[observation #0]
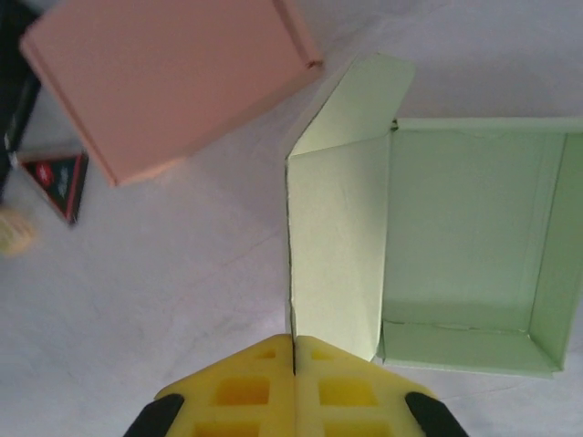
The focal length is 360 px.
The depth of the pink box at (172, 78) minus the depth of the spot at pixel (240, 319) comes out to -9.0 centimetres.
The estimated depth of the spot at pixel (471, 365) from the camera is 22.5 centimetres.
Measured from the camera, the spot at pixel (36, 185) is 28.2 centimetres away.
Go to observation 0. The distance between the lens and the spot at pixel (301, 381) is 6.7 centimetres.
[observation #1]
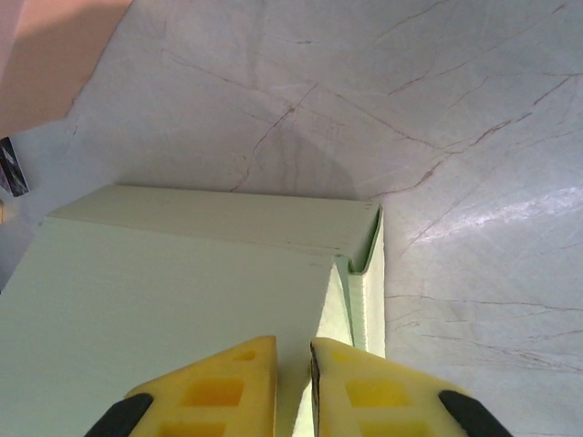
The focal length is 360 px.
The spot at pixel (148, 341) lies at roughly 11.8 centimetres from the camera.
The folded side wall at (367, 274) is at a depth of 11.5 centimetres.
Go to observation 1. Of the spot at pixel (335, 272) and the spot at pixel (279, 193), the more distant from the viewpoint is the spot at pixel (279, 193).
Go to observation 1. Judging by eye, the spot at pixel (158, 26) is 13.6 centimetres from the camera.
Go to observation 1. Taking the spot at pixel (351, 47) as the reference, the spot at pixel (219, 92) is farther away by 2.8 centimetres.
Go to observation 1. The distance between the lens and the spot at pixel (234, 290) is 11.3 centimetres.
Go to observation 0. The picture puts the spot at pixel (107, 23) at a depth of 20.0 centimetres.
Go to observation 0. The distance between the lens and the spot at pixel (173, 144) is 21.4 centimetres.
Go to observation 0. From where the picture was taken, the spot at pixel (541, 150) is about 21.2 centimetres away.
